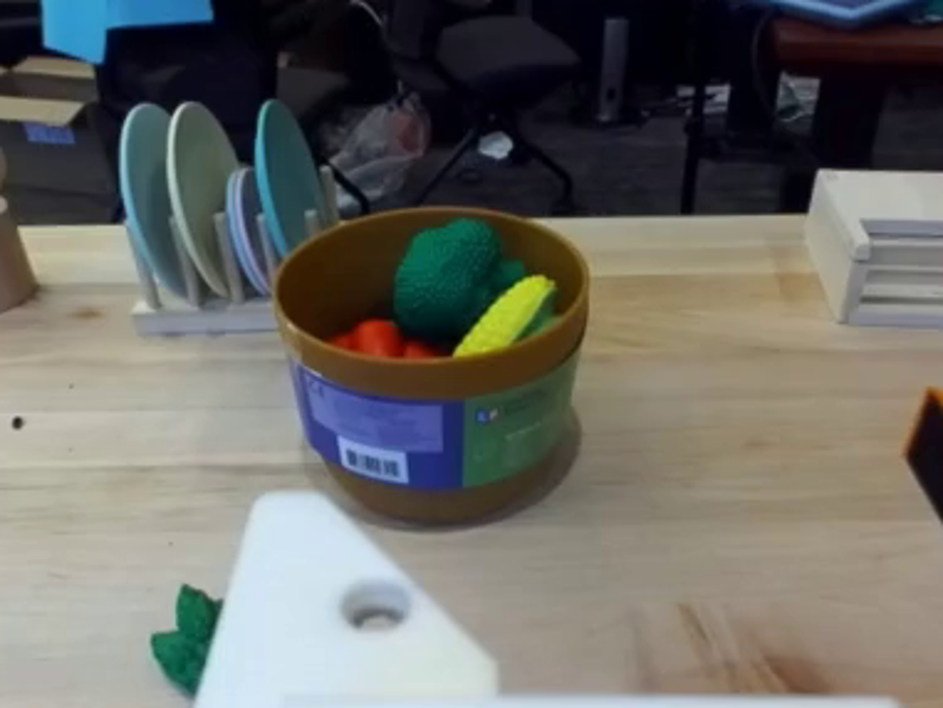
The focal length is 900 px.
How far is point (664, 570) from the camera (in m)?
0.39
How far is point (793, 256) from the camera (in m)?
0.61
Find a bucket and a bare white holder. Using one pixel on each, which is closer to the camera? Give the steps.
Bucket: at (434, 434), depth ≈ 36.7 cm
Bare white holder: at (214, 315), depth ≈ 53.7 cm
Depths: 36.7 < 53.7
Closer to the camera: bucket
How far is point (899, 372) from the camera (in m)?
0.50
